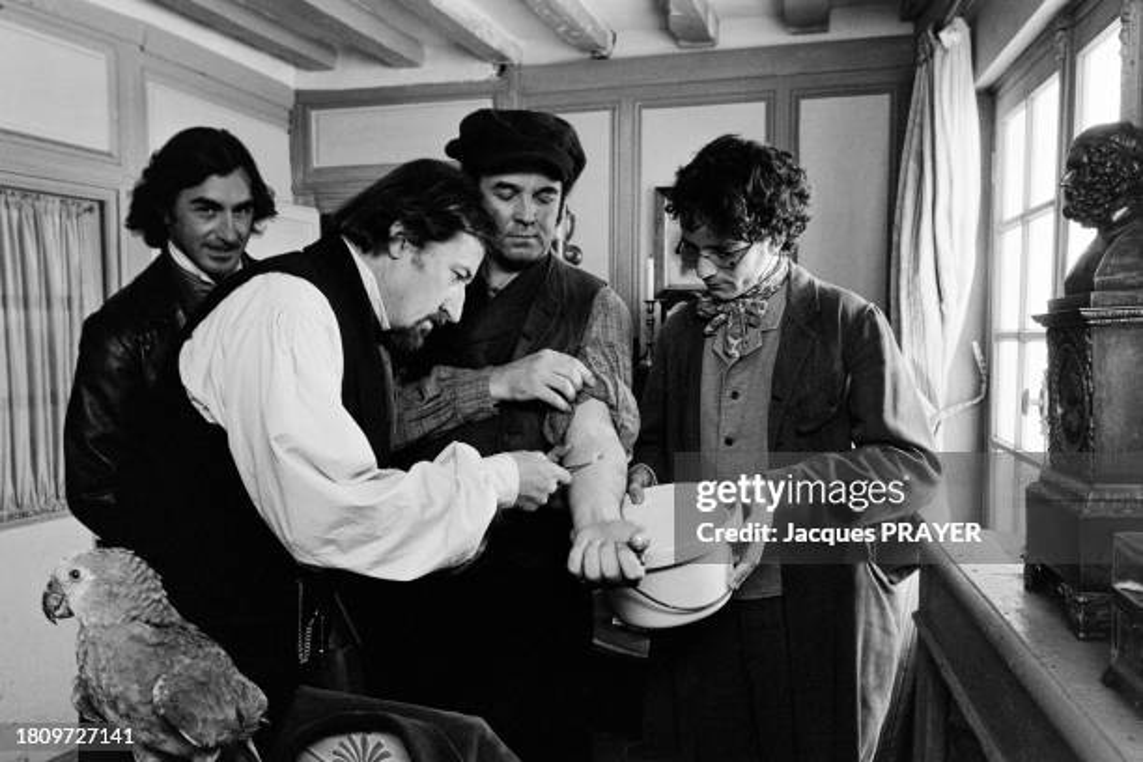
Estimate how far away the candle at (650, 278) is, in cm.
451.6
